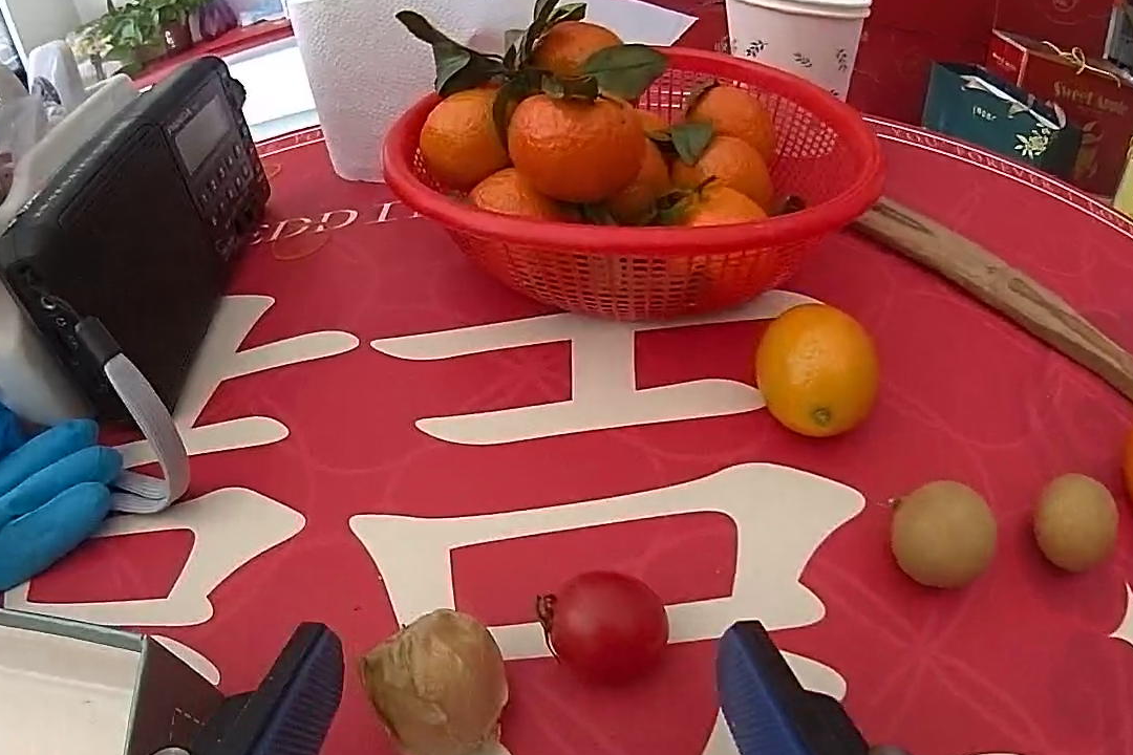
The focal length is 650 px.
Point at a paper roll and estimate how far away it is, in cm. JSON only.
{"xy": [361, 57], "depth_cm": 23.1}
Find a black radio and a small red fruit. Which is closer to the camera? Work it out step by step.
Black radio: pixel (135, 245), depth ~ 17.2 cm
Small red fruit: pixel (610, 628), depth ~ 12.1 cm
Comparison: 12.1 < 17.2
Closer to the camera: small red fruit
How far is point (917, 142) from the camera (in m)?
0.273
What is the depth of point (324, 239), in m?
0.254
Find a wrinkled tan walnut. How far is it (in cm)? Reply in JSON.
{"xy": [436, 702], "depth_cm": 11.1}
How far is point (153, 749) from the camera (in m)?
0.102
